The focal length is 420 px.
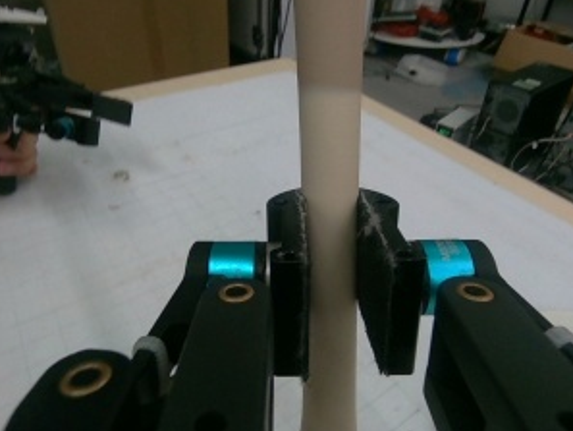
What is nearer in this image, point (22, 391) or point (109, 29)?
point (22, 391)

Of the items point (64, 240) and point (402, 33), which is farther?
point (402, 33)

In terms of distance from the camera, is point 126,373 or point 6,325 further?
point 6,325

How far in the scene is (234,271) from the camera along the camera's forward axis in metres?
0.086

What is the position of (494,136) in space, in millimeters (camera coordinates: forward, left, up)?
(1611, -804, 306)

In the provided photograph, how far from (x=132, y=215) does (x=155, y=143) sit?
0.134 metres

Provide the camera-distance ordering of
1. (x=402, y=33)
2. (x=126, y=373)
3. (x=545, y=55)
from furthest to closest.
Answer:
(x=402, y=33), (x=545, y=55), (x=126, y=373)

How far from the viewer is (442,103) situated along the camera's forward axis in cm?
219.4

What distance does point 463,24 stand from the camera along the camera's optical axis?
9.186 feet

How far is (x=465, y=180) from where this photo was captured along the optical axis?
0.458 m

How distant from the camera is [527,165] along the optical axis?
165.8cm

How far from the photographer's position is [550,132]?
1.718 m

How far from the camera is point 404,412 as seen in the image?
9.97 inches

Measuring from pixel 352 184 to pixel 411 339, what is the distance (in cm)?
3.7

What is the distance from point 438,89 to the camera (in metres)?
2.332

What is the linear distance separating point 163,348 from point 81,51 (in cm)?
172.8

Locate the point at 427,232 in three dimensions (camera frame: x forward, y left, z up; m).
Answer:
(0.386, -0.129, -0.016)

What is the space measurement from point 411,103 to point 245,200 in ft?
6.495

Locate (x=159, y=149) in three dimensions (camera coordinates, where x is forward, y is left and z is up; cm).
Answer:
(48.7, 14.9, 7.7)

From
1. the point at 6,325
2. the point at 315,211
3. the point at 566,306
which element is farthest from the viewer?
the point at 566,306

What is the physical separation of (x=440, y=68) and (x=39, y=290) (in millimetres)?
2661

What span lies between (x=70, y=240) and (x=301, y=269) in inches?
13.40

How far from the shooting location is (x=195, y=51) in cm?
178.4
